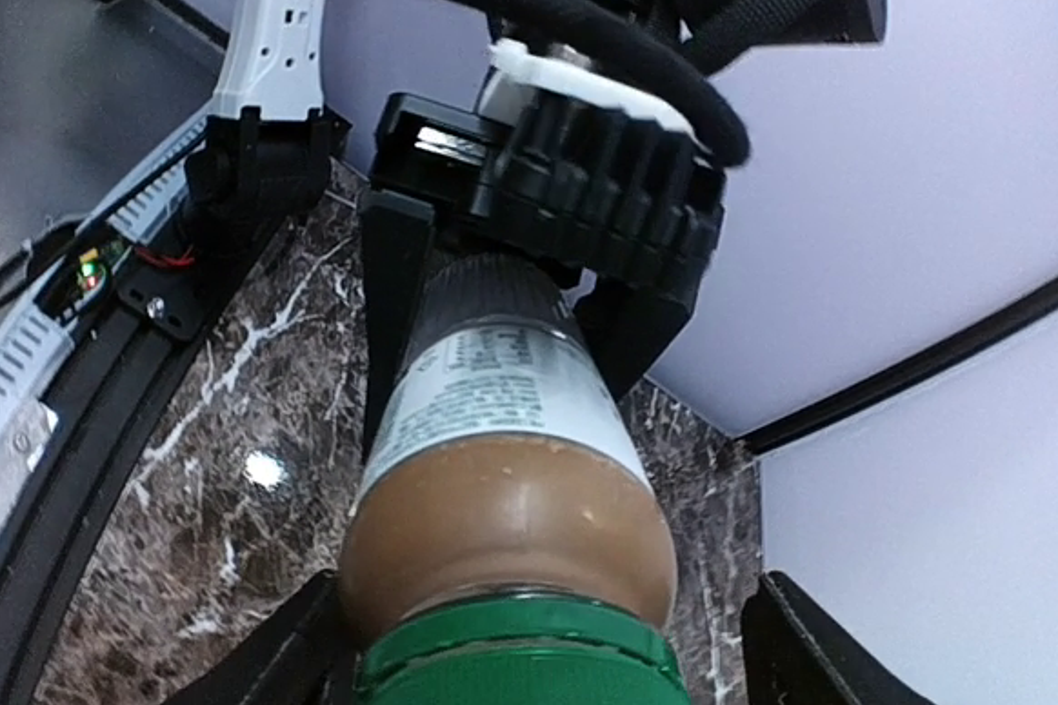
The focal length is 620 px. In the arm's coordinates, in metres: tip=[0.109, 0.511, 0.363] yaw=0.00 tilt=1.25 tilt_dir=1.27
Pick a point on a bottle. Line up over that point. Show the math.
Bottle: at (508, 567)
Where the gripper would land: (177, 641)
Error right in the picture ≈ -0.027 m (measured parallel to the ground, though from here the point appears right of the landing spot)
Error up in the picture ≈ -0.001 m
Picture right, in the arm's axes = (cos(yaw), sin(yaw)) = (cos(0.00), sin(0.00)) = (1.000, 0.000)
Picture up, in the arm's axes = (-sin(yaw), cos(yaw)) = (0.000, 1.000)
Move = error right · picture right + error up · picture up = -0.027 · (1.000, 0.000) + (-0.001) · (0.000, 1.000) = (-0.027, -0.001) m
Goal = tip + move = (0.109, 0.511) + (-0.027, -0.001) = (0.082, 0.510) m
Distance to move = √((-0.027)² + (-0.001)²) = 0.027 m
Already lined up (within 0.02 m)? 0.027 ≥ 0.02, so no
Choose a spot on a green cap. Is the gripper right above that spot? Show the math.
Green cap: at (508, 662)
Where the gripper would land: (177, 641)
Error right in the picture ≈ -0.033 m (measured parallel to the ground, though from here the point appears right of the landing spot)
Error up in the picture ≈ -0.013 m
Picture right, in the arm's axes = (cos(yaw), sin(yaw)) = (cos(0.00), sin(0.00)) = (1.000, 0.000)
Picture up, in the arm's axes = (-sin(yaw), cos(yaw)) = (0.000, 1.000)
Move = error right · picture right + error up · picture up = -0.033 · (1.000, 0.000) + (-0.013) · (0.000, 1.000) = (-0.033, -0.013) m
Goal = tip + move = (0.109, 0.511) + (-0.033, -0.013) = (0.076, 0.498) m
Distance to move = √((-0.033)² + (-0.013)²) = 0.035 m
Lined up (within 0.02 m)? 0.035 ≥ 0.02, so no
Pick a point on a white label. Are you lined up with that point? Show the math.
White label: at (504, 377)
Where the gripper would land: (177, 641)
Error right in the picture ≈ -0.024 m (measured parallel to the ground, though from here the point appears right of the landing spot)
Error up in the picture ≈ 0.029 m
Picture right, in the arm's axes = (cos(yaw), sin(yaw)) = (cos(0.00), sin(0.00)) = (1.000, 0.000)
Picture up, in the arm's axes = (-sin(yaw), cos(yaw)) = (0.000, 1.000)
Move = error right · picture right + error up · picture up = -0.024 · (1.000, 0.000) + 0.029 · (0.000, 1.000) = (-0.024, 0.029) m
Goal = tip + move = (0.109, 0.511) + (-0.024, 0.029) = (0.085, 0.540) m
Distance to move = √((-0.024)² + 0.029²) = 0.038 m
Lined up (within 0.02 m)? 0.038 ≥ 0.02, so no
